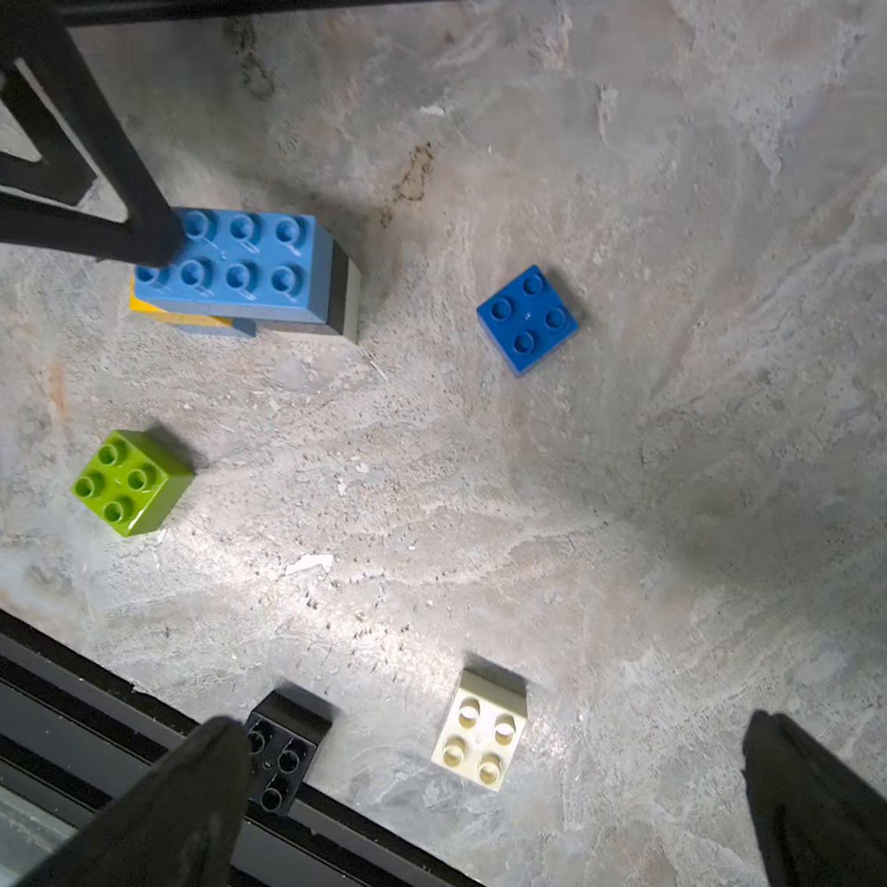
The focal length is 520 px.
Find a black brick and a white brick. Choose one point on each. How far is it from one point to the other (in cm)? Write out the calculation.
Black brick: at (282, 750), depth: about 21.7 cm
White brick: at (479, 731), depth: about 22.1 cm
Difference across the image: about 8.3 cm
Depth difference = 22.1 - 21.7 = 0.4 cm
Straight-line distance = sqrt(difference across the image^2 + depth difference^2) = sqrt(8.3^2 + 0.4^2) = 8.3 cm
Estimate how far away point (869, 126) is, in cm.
24.5
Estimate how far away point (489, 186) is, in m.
0.24
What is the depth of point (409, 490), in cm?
23.9
